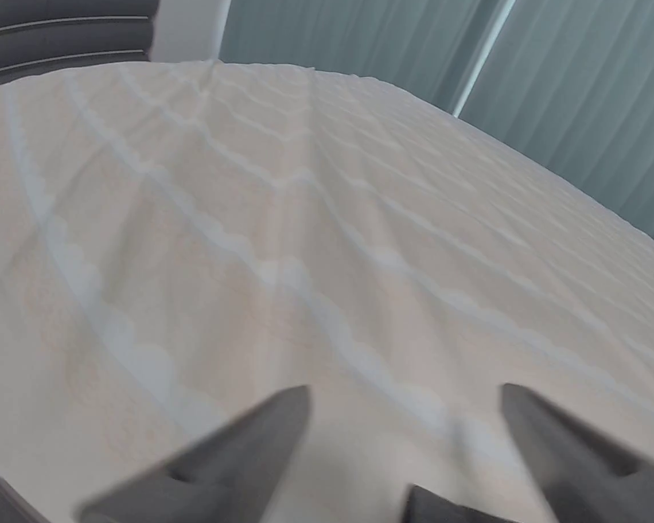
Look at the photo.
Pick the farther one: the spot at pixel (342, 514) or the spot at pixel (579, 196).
spot at pixel (579, 196)
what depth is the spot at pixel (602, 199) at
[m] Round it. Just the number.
0.88
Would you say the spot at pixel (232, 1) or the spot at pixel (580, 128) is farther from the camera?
spot at pixel (232, 1)
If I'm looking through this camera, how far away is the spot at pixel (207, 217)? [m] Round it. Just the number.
0.18
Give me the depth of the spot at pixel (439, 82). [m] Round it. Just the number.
1.08
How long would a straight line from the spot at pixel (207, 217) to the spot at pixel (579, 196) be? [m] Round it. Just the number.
0.87
